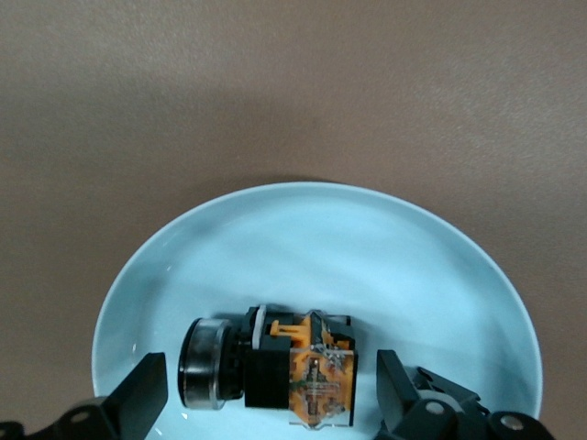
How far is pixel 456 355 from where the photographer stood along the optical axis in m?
0.152

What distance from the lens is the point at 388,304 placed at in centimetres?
15.0

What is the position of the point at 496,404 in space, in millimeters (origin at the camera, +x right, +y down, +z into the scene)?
(86, 78, 151)

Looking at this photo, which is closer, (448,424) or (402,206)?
(448,424)

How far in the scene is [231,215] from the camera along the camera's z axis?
13.9 cm

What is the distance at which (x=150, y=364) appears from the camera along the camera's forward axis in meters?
0.138

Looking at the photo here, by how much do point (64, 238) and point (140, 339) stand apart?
0.056 metres

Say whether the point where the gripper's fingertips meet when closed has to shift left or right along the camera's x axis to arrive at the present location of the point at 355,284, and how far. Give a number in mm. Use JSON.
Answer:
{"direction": "right", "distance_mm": 35}

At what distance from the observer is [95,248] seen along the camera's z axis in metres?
0.155

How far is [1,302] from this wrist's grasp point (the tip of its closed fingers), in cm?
13.1

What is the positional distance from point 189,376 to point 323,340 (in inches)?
2.06

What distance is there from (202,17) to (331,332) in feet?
0.423

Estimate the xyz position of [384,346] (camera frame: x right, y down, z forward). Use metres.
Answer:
(0.039, 0.054, 0.155)

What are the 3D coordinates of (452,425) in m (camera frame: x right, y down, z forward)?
(0.043, 0.055, 0.097)

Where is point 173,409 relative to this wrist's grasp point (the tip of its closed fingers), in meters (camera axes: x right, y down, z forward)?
(-0.049, 0.027, 0.006)

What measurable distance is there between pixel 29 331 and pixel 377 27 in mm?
203

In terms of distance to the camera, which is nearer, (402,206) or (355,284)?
(402,206)

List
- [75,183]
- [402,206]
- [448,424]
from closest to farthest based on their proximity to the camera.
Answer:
[448,424]
[402,206]
[75,183]

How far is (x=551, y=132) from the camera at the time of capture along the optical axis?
12.9 centimetres

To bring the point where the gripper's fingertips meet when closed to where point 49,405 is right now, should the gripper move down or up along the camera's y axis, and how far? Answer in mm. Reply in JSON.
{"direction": "down", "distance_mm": 31}

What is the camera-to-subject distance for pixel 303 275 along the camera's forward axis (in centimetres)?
15.0

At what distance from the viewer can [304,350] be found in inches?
5.24

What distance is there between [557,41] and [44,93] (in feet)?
0.626

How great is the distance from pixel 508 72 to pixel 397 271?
3.28 inches

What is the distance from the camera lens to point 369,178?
139mm

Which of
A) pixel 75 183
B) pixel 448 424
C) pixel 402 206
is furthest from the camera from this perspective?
pixel 75 183
